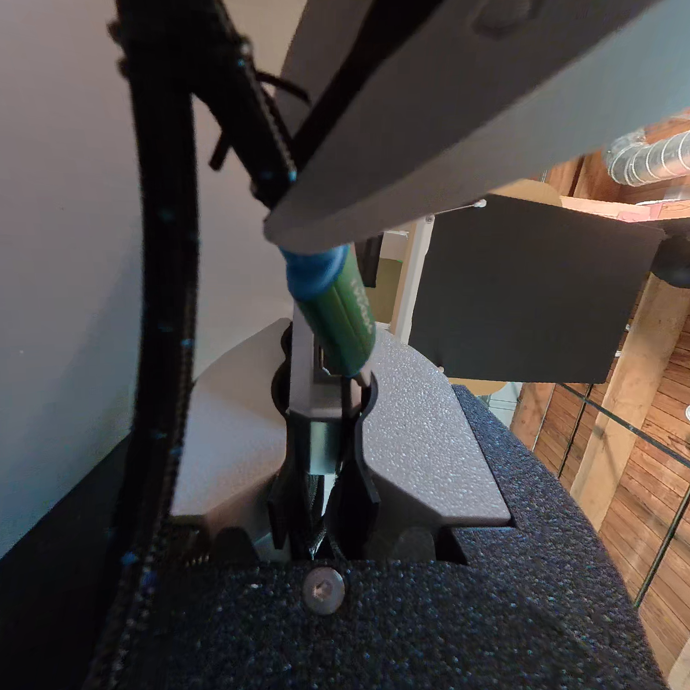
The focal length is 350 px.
Query: Seen from the camera, which is farther off, pixel (303,534) or pixel (621,260)?
Result: Pixel (621,260).
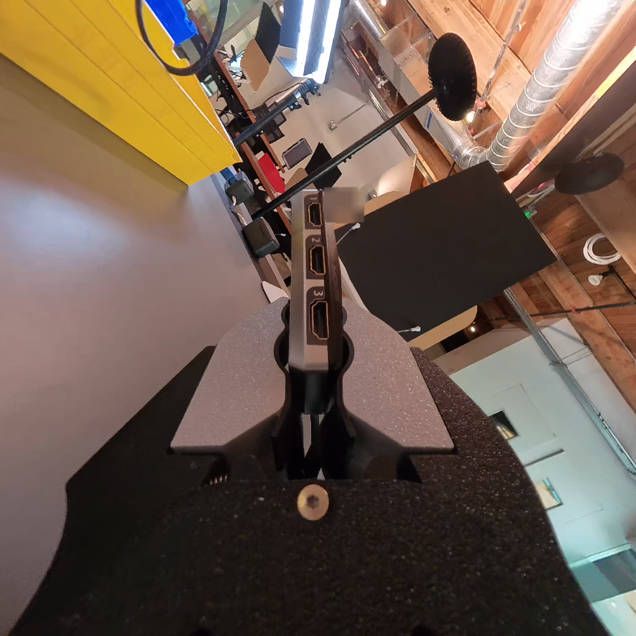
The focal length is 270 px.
Query: Seen from the camera, which is farther off, pixel (321,68) or pixel (497,438)?
Result: Pixel (321,68).
